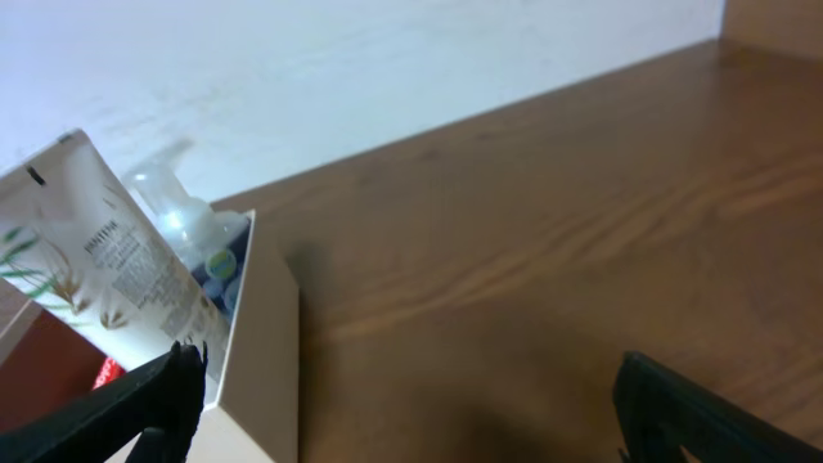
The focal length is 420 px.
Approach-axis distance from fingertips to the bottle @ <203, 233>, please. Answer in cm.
19.8

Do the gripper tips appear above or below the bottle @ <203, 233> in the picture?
below

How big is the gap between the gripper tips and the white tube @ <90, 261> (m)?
0.166

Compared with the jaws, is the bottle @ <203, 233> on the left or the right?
left

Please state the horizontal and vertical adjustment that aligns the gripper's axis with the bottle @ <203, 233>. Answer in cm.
left 14.8, then down 5.6

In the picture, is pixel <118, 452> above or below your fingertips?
below

